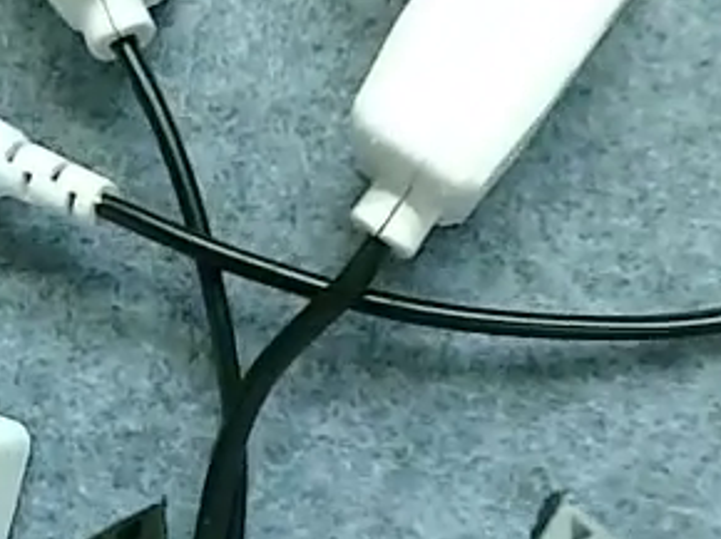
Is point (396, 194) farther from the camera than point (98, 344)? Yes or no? no
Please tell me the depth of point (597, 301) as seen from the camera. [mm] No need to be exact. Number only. 161
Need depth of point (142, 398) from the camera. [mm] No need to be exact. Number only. 169
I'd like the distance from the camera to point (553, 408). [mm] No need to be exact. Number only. 161
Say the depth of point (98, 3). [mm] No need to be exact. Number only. 155
